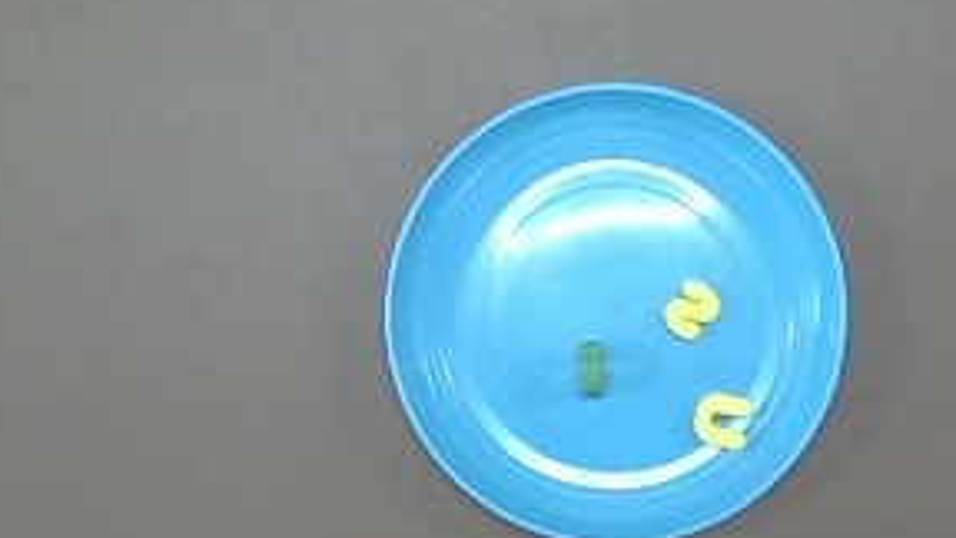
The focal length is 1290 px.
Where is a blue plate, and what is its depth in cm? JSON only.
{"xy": [615, 297], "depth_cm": 57.1}
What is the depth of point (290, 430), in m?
0.579
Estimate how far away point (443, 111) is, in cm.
56.5
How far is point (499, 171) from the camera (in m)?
0.557
